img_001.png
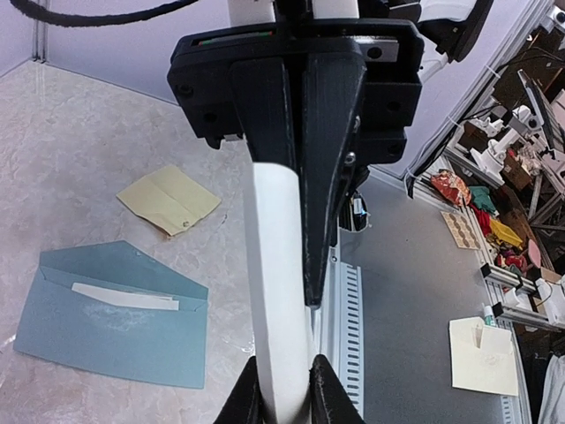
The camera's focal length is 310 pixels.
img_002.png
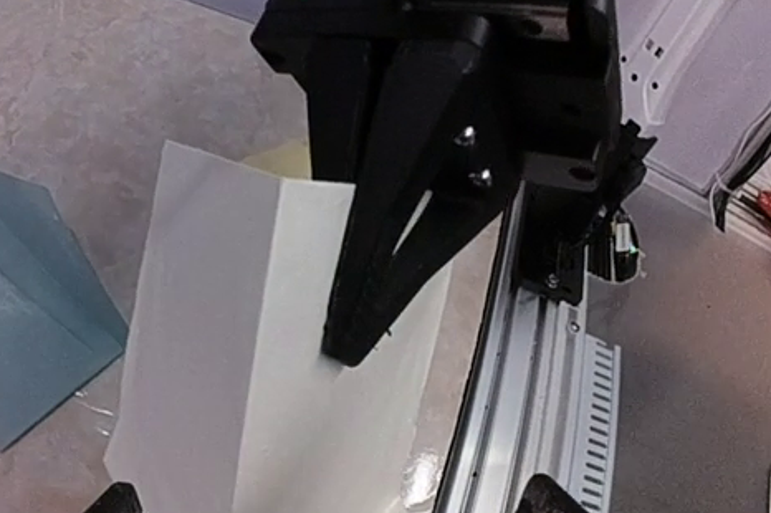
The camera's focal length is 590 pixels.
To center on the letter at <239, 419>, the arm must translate left.
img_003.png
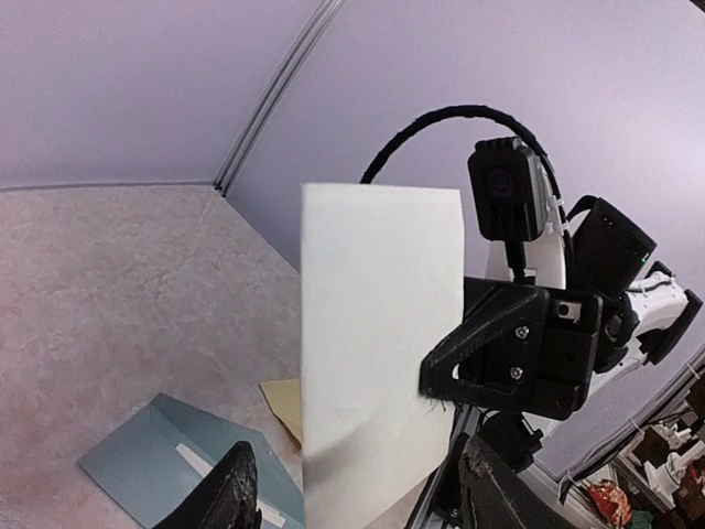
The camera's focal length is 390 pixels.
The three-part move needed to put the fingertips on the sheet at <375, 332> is 0.5cm right, 1.8cm up and 3.3cm forward.
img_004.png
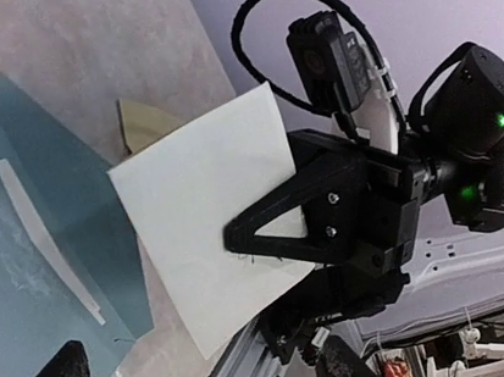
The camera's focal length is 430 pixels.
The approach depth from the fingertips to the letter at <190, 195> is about 9.9cm.
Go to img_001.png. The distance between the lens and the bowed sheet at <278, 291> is 7.2cm.
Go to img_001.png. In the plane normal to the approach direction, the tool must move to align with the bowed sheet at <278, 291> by 0.2cm left and 3.8cm up.
